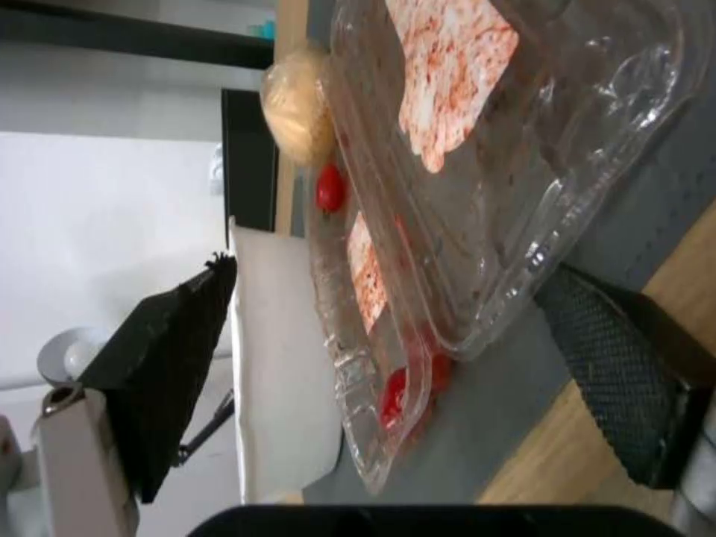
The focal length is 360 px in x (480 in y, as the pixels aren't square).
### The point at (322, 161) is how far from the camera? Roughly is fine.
It's roughly 33 cm from the lens.

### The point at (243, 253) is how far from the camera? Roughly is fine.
It's roughly 32 cm from the lens.

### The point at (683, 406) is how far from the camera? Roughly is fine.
It's roughly 7 cm from the lens.

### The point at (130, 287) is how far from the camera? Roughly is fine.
It's roughly 86 cm from the lens.

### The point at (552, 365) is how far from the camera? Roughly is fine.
It's roughly 13 cm from the lens.

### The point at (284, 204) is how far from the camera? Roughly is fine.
It's roughly 62 cm from the lens.

